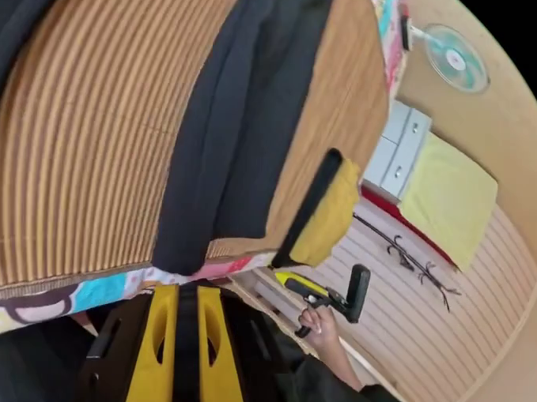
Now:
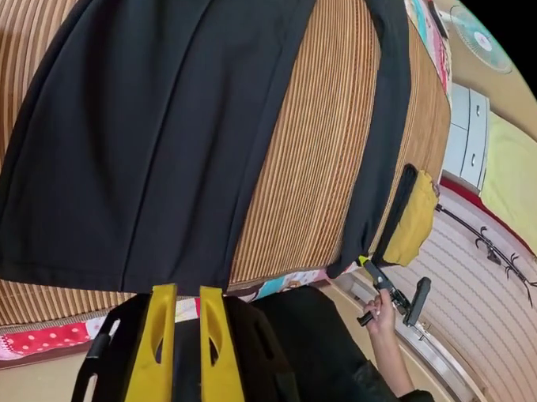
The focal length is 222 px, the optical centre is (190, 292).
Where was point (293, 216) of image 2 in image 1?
[123, 164]
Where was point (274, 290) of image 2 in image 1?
[107, 295]
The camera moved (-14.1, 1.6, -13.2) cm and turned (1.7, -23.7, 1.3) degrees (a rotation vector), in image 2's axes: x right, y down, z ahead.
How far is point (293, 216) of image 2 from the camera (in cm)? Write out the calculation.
In image 1: (123, 164)
Lens distortion: too large to triangulate
Estimated depth: about 30.0 cm
